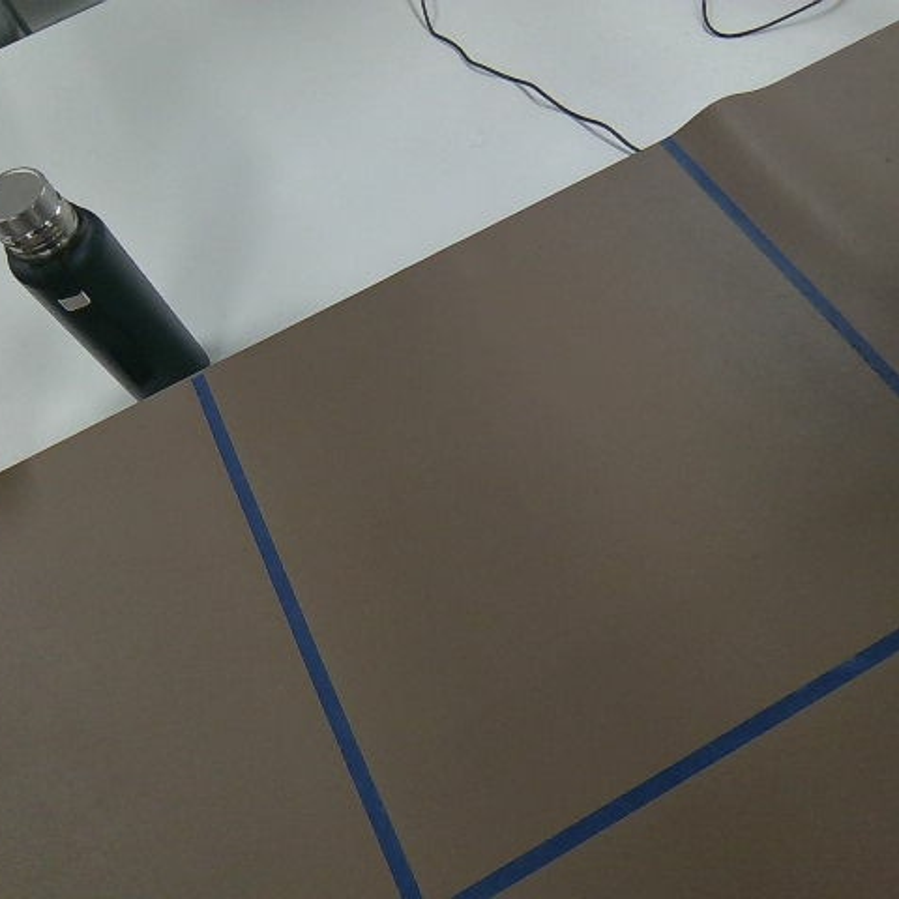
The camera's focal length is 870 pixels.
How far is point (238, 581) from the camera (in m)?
0.556
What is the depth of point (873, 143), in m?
0.653
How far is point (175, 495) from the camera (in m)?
0.593
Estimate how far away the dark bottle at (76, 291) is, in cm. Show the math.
Real span: about 6.9 cm
Edges: (50, 315), (124, 251)
Span in the image = sqrt((124 - 50)^2 + (315 - 251)^2) = 98 px
Distance = focal length * real span / span in the image = 870 * 6.9 / 98 = 61.3 cm
